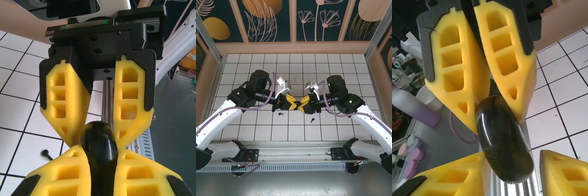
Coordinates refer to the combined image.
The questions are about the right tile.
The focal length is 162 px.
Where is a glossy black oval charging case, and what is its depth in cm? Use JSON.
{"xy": [502, 139], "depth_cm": 6.9}
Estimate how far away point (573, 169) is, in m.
0.070
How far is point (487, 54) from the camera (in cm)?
8.4
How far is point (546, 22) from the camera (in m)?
0.664
